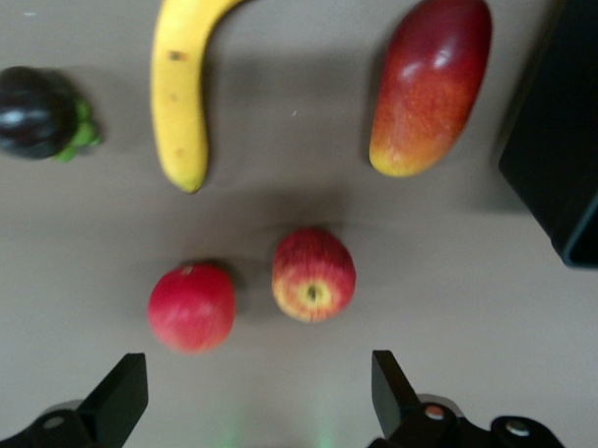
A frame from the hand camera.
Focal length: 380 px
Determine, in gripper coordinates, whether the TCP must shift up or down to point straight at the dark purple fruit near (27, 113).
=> up
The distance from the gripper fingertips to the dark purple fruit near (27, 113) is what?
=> 21.8 cm
